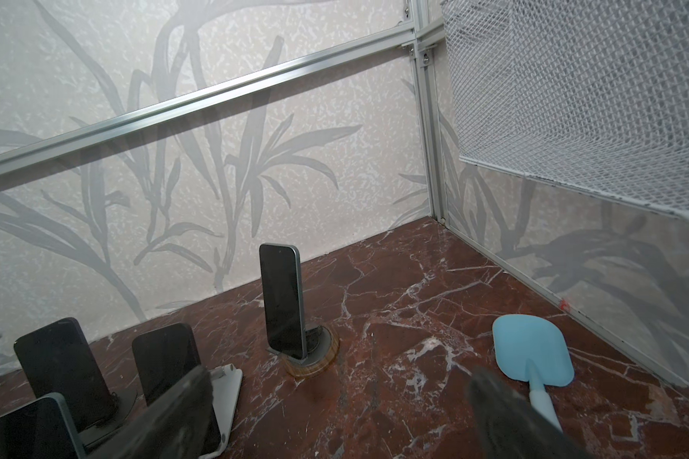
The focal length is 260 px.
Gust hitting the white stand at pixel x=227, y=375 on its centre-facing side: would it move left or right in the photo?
Left.
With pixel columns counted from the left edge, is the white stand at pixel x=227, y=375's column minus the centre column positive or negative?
Negative.
